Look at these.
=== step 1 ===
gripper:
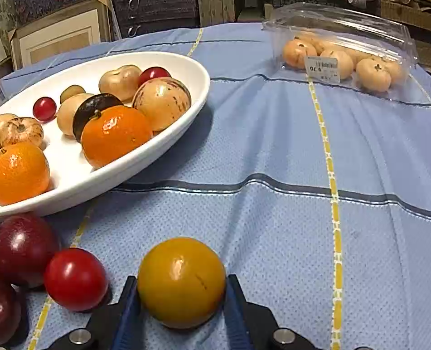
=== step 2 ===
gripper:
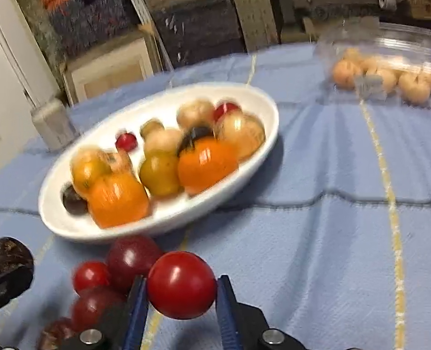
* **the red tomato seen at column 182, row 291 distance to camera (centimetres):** 10.6
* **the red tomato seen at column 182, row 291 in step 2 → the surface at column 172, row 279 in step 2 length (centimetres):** 0.6
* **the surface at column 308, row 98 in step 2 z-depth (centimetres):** 32.4
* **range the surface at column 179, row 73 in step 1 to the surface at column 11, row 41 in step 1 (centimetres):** 151.4
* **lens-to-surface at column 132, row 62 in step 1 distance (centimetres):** 30.1
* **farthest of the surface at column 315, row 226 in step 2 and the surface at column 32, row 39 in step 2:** surface at column 32, row 39 in step 2
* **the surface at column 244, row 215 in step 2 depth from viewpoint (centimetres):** 20.5
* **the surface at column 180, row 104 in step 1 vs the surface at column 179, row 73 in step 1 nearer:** surface at column 180, row 104 in step 1
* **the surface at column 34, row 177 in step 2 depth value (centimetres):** 39.8
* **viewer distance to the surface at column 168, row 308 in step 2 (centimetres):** 10.7
